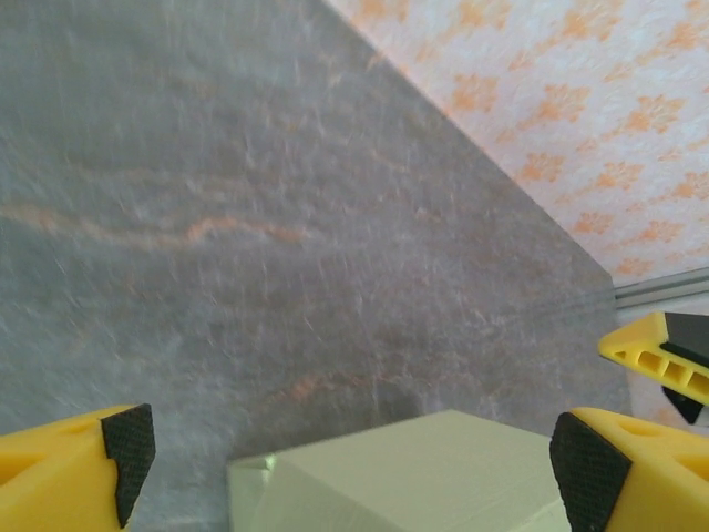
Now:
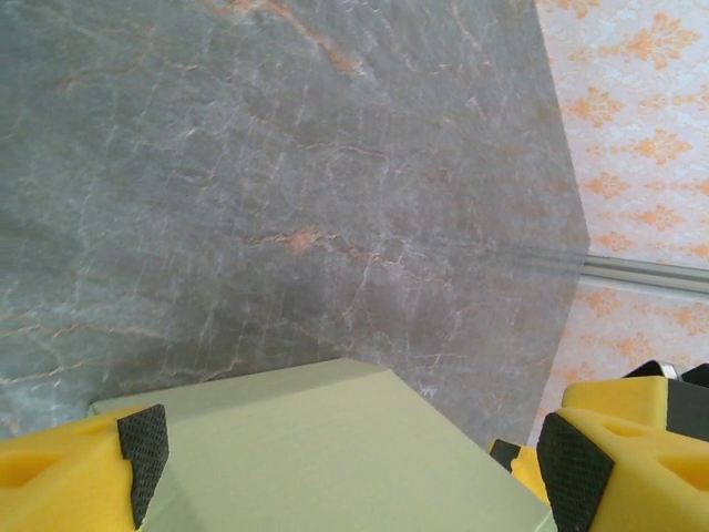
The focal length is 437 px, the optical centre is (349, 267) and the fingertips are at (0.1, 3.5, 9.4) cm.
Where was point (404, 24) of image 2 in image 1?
[333, 184]
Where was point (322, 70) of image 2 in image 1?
[274, 248]
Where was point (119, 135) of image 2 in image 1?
[123, 365]
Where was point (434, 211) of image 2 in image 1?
[423, 314]
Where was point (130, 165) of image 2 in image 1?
[137, 383]
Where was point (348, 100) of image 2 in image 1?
[304, 260]
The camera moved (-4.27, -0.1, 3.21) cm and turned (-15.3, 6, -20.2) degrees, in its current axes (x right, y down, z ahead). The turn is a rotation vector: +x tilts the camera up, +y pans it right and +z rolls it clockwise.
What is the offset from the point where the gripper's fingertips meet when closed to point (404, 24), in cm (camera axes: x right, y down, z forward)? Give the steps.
Same point in image 1: (333, 184)
Lens distortion: small
With the camera's turn undone = (333, 184) rotated by (15.3, -6, 20.2) degrees = (339, 46)
Parallax in x = 339 - 404 = -65 px
Pixels from centre = 339 - 349 = -10 px
Depth = (focal length * move right - pixels from centre * move ahead) / parallax = (437 * (-4.27) - (-10) * 3.21) / (-65) = (-1865.99 - (-32.1)) / (-65) = -1833.89 / (-65) = 28.2 cm
Right of the camera = (x - centre x) * depth / focal length = (404 - 349) * 28.2 / 437 = 3.5 cm
Down from the camera = (y - centre y) * depth / focal length = (24 - 267) * 28.2 / 437 = -15.7 cm
From the fingertips = (right, down, depth) - fingertips = (3.5, -15.7, 28.2) - (0.1, 3.5, 9.4) = (3.4, -19.2, 18.8) cm
If I closed now, would that point be between the fingertips? no
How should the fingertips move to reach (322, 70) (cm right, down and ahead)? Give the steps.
Same point in image 1: (274, 248)
Lens distortion: small
With the camera's turn undone = (274, 248) rotated by (15.3, -6, 20.2) degrees = (255, 91)
Parallax in x = 255 - 322 = -67 px
Pixels from centre = 255 - 349 = -94 px
Depth = (focal length * move right - pixels from centre * move ahead) / parallax = (437 * (-4.27) - (-94) * 3.21) / (-67) = (-1865.99 - (-301.74)) / (-67) = -1564.25 / (-67) = 23.3 cm
Right of the camera = (x - centre x) * depth / focal length = (322 - 349) * 23.3 / 437 = -1.4 cm
Down from the camera = (y - centre y) * depth / focal length = (70 - 267) * 23.3 / 437 = -10.5 cm
From the fingertips = (right, down, depth) - fingertips = (-1.4, -10.5, 23.3) - (0.1, 3.5, 9.4) = (-1.5, -14.0, 13.9) cm
If I closed now, would that point be between the fingertips? no
